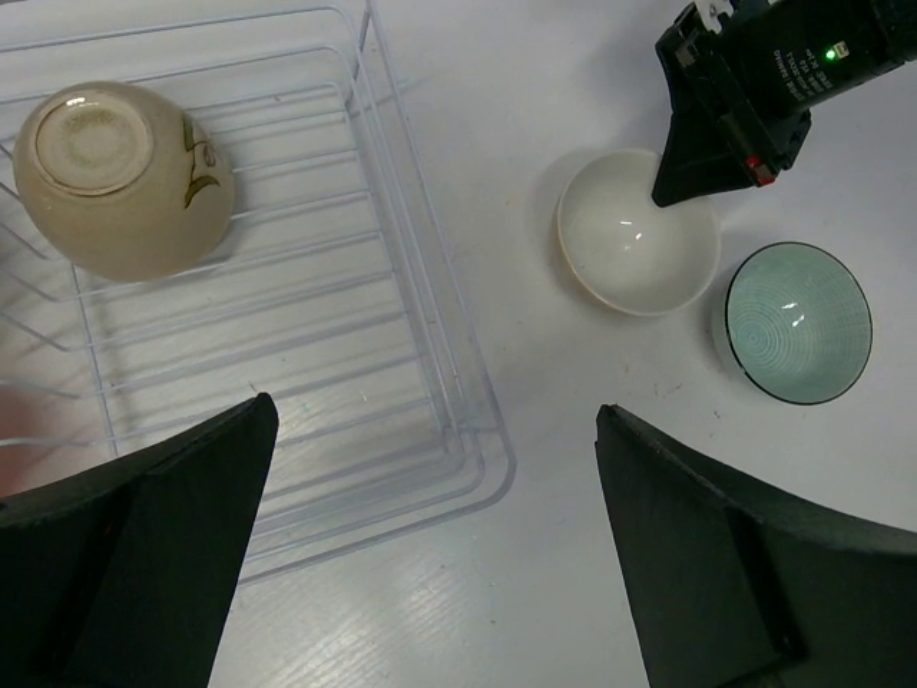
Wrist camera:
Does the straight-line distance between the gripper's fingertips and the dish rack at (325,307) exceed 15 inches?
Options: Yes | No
No
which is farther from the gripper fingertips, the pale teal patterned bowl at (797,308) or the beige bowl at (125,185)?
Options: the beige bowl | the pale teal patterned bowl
the pale teal patterned bowl
